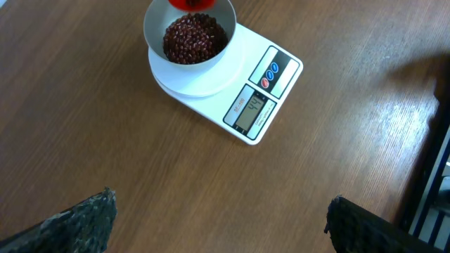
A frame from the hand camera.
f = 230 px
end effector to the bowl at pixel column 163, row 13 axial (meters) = 0.287
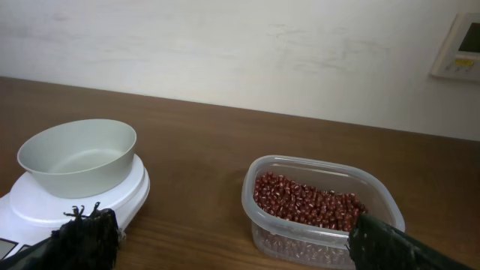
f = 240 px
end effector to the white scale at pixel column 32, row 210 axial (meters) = 0.127
